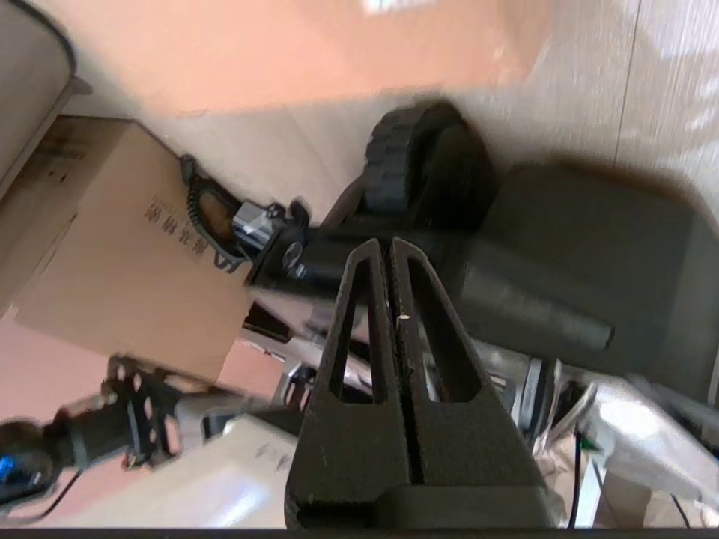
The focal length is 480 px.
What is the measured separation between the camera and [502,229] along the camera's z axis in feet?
1.434

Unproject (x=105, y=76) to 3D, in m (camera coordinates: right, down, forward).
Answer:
(-0.430, -0.327, 0.802)

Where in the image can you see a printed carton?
(105, 254)

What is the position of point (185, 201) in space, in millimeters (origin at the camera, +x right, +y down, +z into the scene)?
(-377, -148, 1032)

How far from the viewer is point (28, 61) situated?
0.671 meters

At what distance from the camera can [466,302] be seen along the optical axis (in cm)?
38.5

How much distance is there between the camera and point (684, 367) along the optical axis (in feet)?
1.348

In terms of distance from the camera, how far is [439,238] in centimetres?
42.6

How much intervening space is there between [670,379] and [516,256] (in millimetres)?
154

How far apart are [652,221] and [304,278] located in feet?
1.061

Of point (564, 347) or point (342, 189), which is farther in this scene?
point (342, 189)

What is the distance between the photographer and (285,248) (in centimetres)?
49.9

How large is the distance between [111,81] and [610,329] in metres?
0.845

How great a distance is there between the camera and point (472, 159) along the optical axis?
0.530 metres

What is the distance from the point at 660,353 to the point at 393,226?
0.800 feet

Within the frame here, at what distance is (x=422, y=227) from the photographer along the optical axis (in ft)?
1.506
